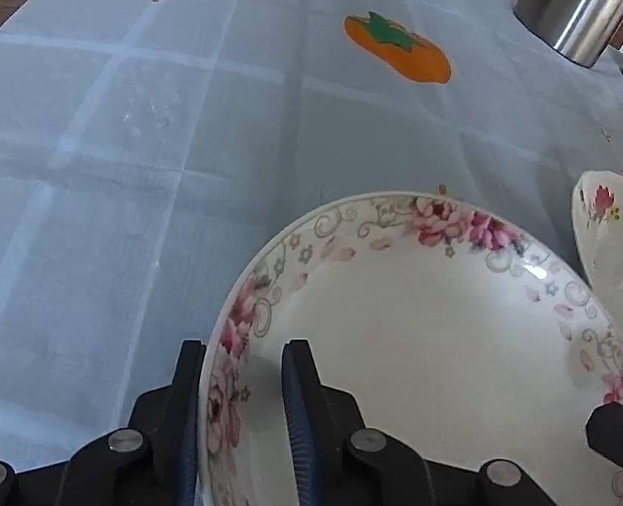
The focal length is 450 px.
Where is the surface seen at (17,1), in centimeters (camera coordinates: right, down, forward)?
(-133.0, -119.2, 153.2)

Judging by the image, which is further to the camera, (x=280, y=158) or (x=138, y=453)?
(x=280, y=158)

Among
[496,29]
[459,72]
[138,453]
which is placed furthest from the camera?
[496,29]

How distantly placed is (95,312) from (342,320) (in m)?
0.09

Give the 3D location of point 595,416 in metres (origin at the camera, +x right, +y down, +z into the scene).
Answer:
(0.104, 0.058, 0.130)

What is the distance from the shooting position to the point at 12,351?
13.0 centimetres

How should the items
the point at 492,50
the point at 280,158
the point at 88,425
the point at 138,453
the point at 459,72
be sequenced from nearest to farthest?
the point at 138,453, the point at 88,425, the point at 280,158, the point at 459,72, the point at 492,50

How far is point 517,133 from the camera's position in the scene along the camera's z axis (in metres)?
0.30

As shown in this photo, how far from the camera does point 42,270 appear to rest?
0.15 m

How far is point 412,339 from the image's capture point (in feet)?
0.55

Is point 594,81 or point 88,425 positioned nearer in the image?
point 88,425

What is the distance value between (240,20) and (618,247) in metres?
0.31

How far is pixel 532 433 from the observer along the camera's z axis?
0.518 feet

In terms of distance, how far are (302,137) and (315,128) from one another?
1.2 centimetres

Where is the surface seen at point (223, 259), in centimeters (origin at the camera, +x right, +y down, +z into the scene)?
(-3.4, 0.3, 17.6)

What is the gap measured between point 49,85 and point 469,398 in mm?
253

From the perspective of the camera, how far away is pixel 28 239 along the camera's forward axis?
15.4 cm

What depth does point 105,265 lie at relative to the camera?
159mm

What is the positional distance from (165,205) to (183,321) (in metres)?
0.05

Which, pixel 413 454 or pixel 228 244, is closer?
pixel 413 454

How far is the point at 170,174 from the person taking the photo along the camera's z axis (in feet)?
0.63

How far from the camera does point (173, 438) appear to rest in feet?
0.26
